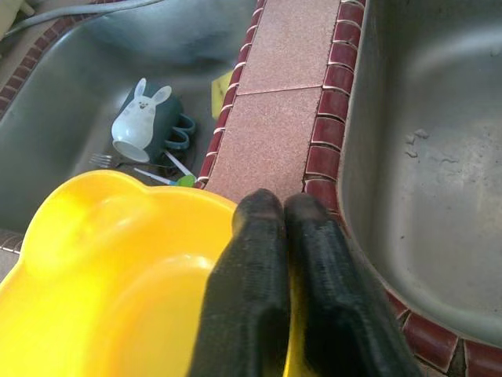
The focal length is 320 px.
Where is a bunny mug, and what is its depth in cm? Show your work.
Position in the image: (150, 118)
Edges: (136, 160), (171, 96)
Apparent size = √((171 − 136)² + (160 − 96)²) = 73 px
True size ≈ 10.6 cm
Depth = focal length × true size / apparent size = 320 × 10.6 / 73 = 46.5 cm
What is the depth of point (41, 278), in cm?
15.2
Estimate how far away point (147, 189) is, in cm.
14.6
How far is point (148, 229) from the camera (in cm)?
15.7
